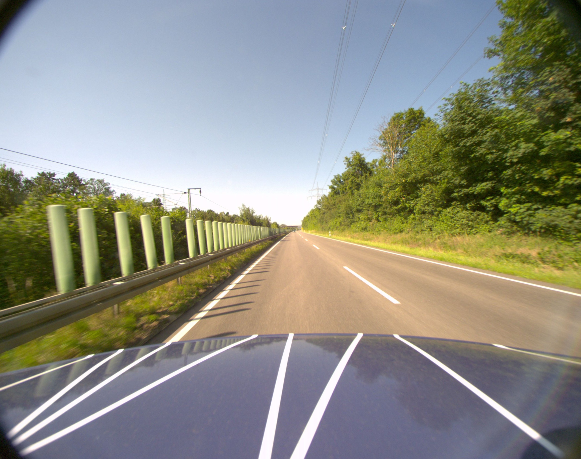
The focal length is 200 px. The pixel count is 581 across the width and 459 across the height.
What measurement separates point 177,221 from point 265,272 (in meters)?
5.94

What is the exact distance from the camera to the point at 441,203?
44.9 ft

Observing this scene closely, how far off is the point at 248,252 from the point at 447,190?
13800mm

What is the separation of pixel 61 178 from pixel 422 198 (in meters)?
59.4

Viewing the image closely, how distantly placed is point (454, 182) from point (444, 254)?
5.91 m

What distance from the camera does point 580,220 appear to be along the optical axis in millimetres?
7000

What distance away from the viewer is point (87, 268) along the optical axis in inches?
122

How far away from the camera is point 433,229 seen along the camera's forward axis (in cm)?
1380

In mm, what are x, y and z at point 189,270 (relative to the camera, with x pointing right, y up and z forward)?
(-2725, -1034, 5448)

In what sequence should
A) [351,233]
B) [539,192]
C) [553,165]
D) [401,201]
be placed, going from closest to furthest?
[553,165], [539,192], [401,201], [351,233]

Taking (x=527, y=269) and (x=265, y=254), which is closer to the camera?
(x=527, y=269)

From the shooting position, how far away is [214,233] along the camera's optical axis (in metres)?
8.39

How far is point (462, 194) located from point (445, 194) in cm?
183

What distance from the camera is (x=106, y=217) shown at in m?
6.40

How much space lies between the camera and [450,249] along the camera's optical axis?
11005 mm

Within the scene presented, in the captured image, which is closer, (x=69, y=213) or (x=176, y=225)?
(x=69, y=213)

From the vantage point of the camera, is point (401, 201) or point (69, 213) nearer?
point (69, 213)

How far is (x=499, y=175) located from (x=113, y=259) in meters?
14.8

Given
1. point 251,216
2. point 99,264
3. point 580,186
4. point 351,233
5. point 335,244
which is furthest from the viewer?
point 351,233

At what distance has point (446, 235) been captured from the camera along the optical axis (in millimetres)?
13103

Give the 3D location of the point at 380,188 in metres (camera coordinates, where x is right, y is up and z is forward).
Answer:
(8.27, 4.01, 18.89)

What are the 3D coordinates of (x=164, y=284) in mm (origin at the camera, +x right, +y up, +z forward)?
(-2791, -1144, 4472)

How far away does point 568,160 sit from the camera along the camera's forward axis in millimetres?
7394
